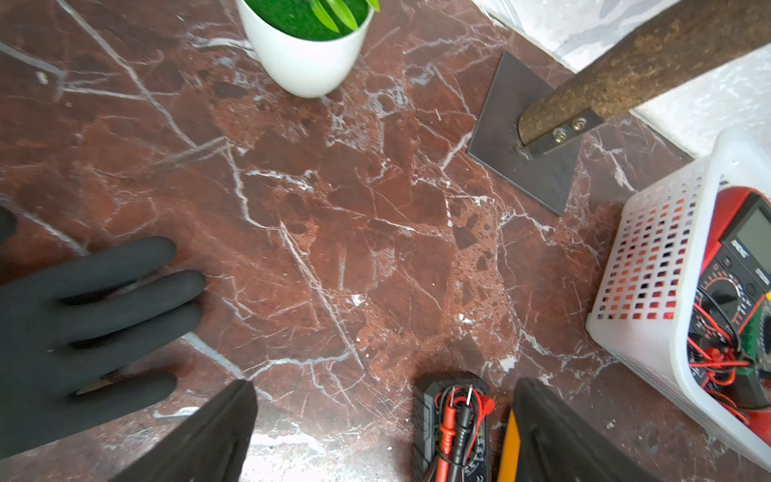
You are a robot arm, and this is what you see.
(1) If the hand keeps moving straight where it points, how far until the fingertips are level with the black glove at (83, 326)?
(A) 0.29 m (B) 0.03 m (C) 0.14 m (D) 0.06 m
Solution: D
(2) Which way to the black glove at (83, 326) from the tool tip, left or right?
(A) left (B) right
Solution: A
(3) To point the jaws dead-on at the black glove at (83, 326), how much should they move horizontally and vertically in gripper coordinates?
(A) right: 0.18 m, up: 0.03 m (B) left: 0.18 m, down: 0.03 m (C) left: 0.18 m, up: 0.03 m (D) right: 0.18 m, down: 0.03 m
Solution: B
